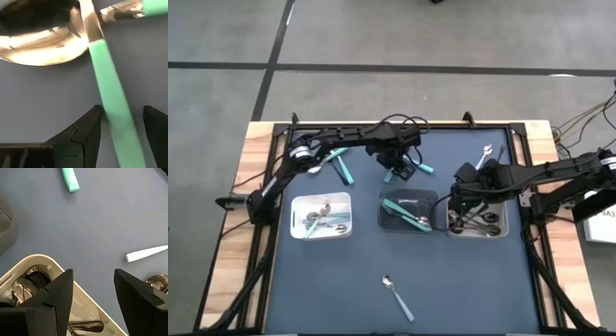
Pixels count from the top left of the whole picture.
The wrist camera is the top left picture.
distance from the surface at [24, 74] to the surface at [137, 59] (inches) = 3
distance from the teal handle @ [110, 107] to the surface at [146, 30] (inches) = 2
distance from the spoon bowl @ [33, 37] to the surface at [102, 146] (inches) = 4
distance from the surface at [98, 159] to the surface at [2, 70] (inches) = 4
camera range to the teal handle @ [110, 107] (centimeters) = 9
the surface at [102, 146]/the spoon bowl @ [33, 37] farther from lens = surface at [102, 146]
